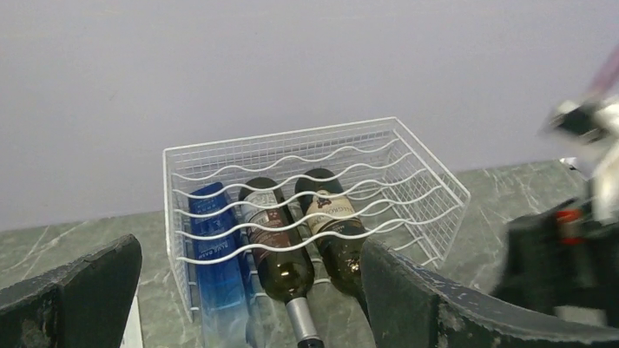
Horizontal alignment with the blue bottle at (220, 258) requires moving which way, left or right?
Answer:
left
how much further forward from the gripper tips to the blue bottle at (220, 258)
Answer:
147mm
